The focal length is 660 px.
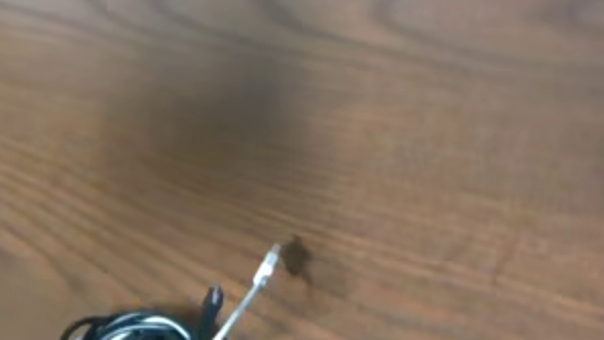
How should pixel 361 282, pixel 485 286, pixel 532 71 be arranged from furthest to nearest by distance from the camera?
1. pixel 532 71
2. pixel 361 282
3. pixel 485 286

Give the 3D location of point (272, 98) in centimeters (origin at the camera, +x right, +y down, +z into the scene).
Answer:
(-2.0, -4.6, 43.8)

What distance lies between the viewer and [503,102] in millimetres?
371

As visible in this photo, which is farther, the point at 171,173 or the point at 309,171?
the point at 171,173

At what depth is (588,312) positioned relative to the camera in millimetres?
301

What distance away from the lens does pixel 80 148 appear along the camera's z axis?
1.608ft

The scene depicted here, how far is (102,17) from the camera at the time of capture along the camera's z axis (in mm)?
559

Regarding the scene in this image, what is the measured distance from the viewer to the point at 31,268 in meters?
0.448

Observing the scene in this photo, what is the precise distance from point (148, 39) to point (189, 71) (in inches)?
2.42

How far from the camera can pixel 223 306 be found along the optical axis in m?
0.373

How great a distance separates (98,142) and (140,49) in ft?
0.278

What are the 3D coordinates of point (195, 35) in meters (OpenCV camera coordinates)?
(-0.081, -0.100, 0.499)

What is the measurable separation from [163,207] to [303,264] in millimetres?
114

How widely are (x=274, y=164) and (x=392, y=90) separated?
83 mm

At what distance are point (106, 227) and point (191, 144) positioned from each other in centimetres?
8.1

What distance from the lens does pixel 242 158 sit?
1.385 feet

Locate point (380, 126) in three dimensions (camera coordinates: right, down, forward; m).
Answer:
(0.044, -0.024, 0.394)

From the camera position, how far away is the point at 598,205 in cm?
32.4

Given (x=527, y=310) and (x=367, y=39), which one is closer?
(x=527, y=310)

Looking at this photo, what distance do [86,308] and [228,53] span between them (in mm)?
203

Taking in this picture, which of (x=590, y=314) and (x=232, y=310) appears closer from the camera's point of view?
(x=590, y=314)

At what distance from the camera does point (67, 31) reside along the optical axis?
1.872 ft

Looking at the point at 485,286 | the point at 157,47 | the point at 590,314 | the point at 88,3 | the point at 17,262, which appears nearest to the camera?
the point at 590,314
